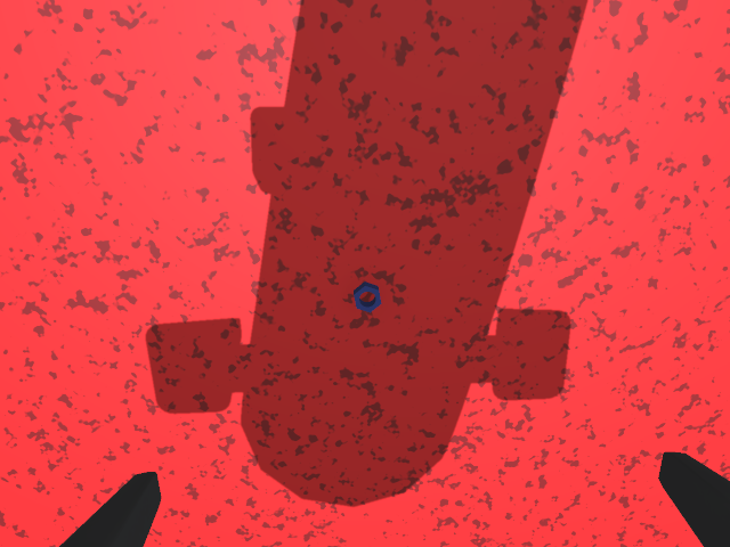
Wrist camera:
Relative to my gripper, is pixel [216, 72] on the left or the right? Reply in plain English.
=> Left, no doubt.
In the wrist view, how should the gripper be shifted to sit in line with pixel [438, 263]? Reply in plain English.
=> Just 2.2 cm right and 0.7 cm up.
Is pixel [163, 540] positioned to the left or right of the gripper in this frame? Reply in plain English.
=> Easy: left.
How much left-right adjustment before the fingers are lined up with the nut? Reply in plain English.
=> About 0.5 cm left, I think.
